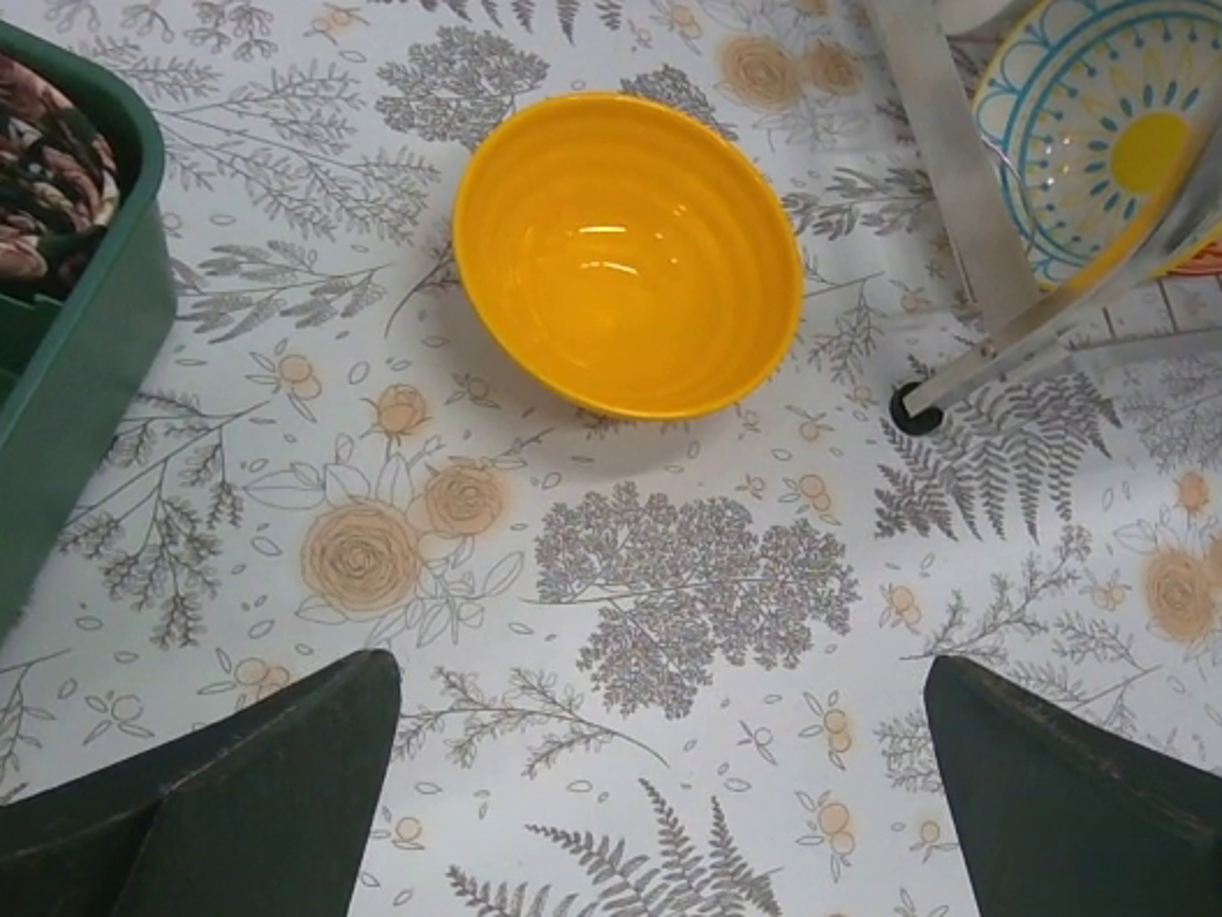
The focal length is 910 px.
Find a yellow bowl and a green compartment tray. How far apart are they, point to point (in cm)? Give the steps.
Yellow bowl: pixel (628, 255), depth ~ 35.5 cm
Green compartment tray: pixel (47, 371), depth ~ 21.6 cm
Gap in the image plane ~ 15.3 cm
Depth gap = 35.5 - 21.6 = 13.9 cm
Total distance = sqrt(gap in the image plane**2 + depth gap**2) = sqrt(15.3**2 + 13.9**2) = 20.7 cm
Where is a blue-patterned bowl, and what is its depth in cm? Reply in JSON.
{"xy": [1091, 91], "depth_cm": 37.9}
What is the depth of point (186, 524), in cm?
29.6
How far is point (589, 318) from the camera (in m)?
0.347
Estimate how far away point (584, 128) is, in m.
0.331
